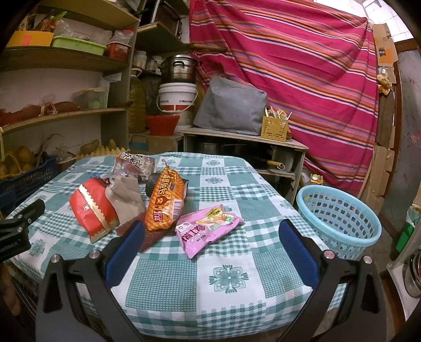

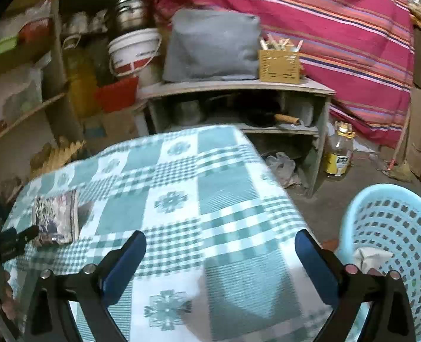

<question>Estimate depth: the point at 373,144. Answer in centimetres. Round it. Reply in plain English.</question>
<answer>Maybe 100 centimetres.</answer>
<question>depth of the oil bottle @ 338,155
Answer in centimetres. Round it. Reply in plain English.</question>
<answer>About 82 centimetres.</answer>
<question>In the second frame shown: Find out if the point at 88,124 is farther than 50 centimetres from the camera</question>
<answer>Yes</answer>
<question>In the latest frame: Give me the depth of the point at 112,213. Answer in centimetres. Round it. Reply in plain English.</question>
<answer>25 centimetres from the camera.</answer>
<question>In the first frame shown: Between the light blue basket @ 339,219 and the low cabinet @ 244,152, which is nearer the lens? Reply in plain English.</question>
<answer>That would be the light blue basket.</answer>
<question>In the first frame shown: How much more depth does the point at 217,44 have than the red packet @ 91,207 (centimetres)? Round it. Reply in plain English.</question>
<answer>The gap is 84 centimetres.</answer>
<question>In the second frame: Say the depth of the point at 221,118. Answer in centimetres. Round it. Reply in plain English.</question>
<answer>Around 85 centimetres.</answer>
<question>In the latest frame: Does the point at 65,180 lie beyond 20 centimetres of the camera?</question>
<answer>Yes</answer>
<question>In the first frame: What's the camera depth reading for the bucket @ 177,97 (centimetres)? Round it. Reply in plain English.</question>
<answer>105 centimetres from the camera.</answer>
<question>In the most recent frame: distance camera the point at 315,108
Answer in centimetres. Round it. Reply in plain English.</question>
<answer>Its depth is about 64 centimetres.</answer>
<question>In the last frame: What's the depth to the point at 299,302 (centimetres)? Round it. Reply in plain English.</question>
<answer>Around 11 centimetres.</answer>
